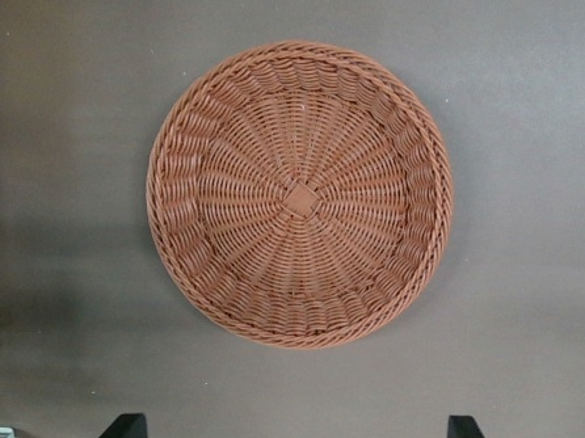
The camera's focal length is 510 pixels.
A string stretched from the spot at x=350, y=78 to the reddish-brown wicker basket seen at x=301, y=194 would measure 12.6 centimeters.
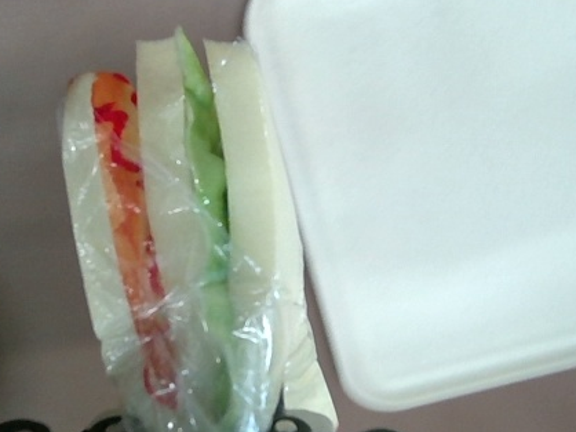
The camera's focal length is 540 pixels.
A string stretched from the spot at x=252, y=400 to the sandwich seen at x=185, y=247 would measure 3.5 centimeters.
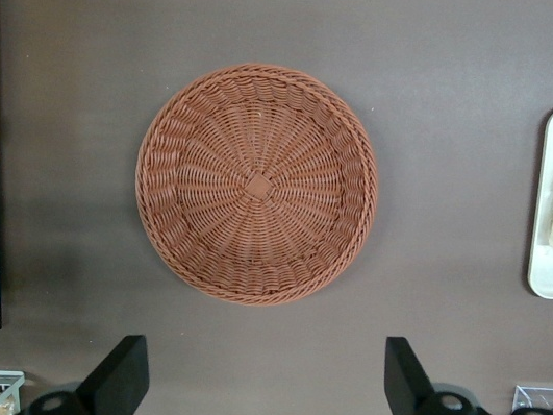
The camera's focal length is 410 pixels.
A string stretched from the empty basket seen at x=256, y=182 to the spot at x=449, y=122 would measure 26.5 centimeters.
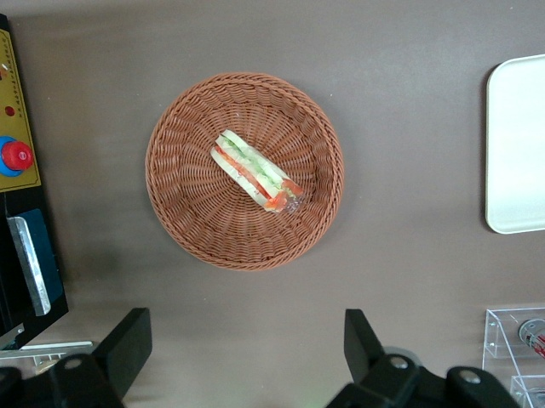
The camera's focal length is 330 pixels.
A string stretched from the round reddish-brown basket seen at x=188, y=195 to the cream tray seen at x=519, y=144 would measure 52.2 centimeters.
